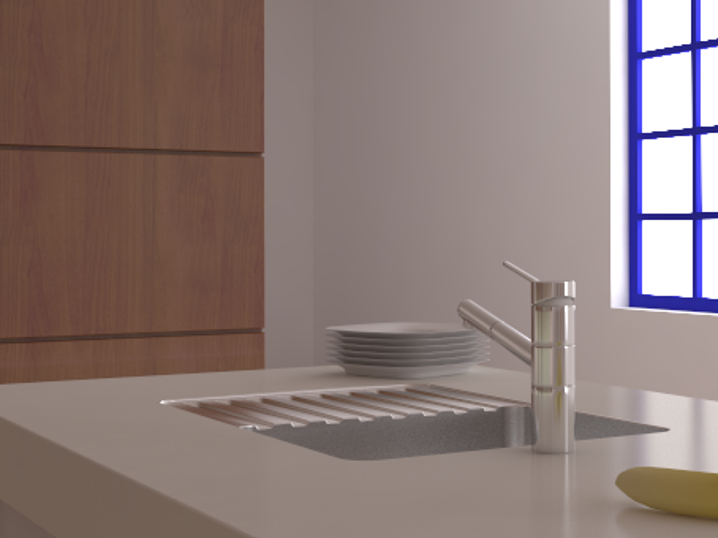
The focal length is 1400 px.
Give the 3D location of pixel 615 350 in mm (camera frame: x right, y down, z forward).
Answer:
(1064, 339, 5756)

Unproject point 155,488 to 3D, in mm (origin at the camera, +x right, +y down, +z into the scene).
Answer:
(-173, 188, 1245)

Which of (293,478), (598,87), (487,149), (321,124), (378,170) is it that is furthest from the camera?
(321,124)

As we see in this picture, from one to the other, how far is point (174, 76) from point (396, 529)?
7.30ft

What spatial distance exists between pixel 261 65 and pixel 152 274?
1.76ft

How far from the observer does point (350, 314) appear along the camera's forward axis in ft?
26.3

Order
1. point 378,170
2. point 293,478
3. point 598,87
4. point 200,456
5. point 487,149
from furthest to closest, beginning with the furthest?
point 378,170 → point 487,149 → point 598,87 → point 200,456 → point 293,478

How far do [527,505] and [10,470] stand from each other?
80cm

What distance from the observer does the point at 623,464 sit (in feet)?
4.32

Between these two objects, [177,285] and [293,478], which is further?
[177,285]

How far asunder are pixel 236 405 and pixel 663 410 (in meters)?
0.57

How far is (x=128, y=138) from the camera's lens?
10.2ft

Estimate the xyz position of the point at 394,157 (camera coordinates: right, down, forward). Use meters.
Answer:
(0.19, -0.60, 7.51)

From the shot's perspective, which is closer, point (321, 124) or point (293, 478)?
point (293, 478)

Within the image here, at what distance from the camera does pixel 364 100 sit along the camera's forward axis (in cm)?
783

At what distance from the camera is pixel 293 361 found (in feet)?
27.6

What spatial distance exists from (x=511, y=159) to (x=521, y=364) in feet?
3.12

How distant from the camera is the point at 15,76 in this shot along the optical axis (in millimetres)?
2996

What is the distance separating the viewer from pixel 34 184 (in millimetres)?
3019

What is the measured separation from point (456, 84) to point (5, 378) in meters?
4.25

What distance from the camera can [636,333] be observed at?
5.63m

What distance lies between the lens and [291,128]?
8.39m

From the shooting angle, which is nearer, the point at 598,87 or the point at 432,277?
the point at 598,87
